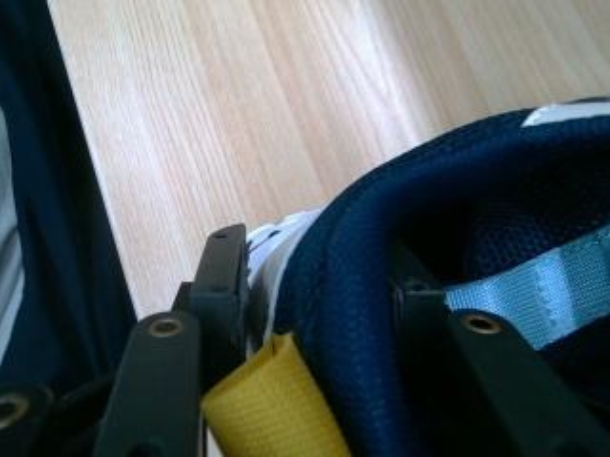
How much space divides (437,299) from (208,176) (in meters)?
0.11

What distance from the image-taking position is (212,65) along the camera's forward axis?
0.560ft

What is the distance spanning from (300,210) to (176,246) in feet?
0.16

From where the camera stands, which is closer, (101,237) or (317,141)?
(317,141)

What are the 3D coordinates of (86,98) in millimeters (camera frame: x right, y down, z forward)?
(-91, -55, 164)

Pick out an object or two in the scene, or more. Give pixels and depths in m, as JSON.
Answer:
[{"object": "navy heel collar", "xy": [359, 286], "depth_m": 0.072}]

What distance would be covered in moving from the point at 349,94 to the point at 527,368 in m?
0.13

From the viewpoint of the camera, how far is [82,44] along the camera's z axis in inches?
6.65

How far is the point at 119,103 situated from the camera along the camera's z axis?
165mm

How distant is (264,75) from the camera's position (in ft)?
0.56

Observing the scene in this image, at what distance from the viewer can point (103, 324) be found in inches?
8.25

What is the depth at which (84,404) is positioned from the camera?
0.06 m

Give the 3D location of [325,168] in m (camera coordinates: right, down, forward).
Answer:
(0.008, -0.024, 0.165)

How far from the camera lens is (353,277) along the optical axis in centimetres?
7.3

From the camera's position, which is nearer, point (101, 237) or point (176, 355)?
point (176, 355)

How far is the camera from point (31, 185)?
208 mm

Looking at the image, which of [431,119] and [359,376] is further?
[431,119]

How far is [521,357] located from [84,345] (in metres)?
0.21
